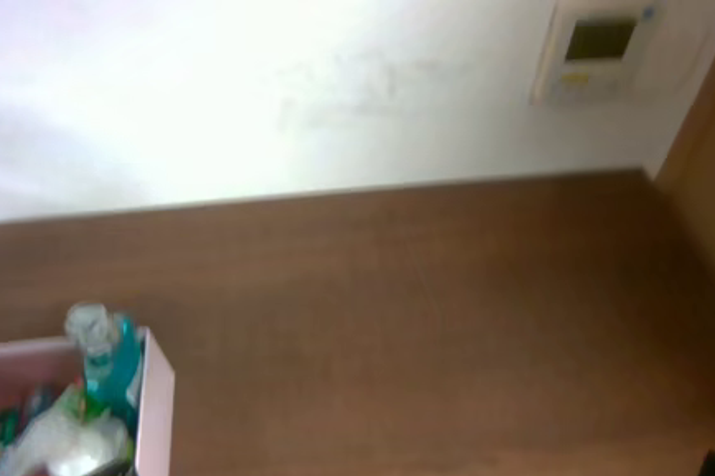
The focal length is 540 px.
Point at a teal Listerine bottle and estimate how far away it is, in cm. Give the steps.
Pixel: (101, 330)
Endpoints: (84, 374), (140, 362)
Span in pixels = √((140 - 84)² + (374 - 362)²) = 57 px
True span ≈ 4.6 cm
Distance from the camera = focal length × true span / span in pixels = 540 × 4.6 / 57 = 43.6 cm
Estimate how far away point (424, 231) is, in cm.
74.6
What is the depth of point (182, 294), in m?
0.657
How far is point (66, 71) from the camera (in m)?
0.574
